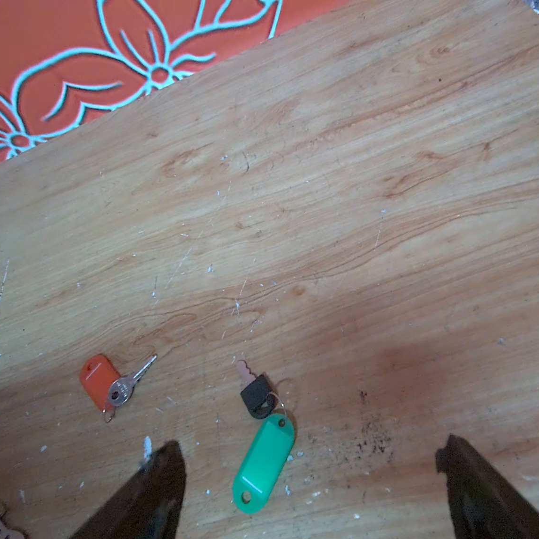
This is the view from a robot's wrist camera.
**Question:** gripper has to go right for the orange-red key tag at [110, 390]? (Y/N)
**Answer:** N

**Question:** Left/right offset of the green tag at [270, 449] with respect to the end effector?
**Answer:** left: 1.1 inches

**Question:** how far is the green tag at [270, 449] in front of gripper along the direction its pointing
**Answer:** approx. 2.2 inches

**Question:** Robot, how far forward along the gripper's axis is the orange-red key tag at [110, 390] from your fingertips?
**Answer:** approx. 4.1 inches

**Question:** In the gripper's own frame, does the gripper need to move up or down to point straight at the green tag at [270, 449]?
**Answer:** down

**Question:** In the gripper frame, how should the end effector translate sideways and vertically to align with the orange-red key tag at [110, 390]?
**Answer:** left: 5.8 inches, then down: 3.1 inches

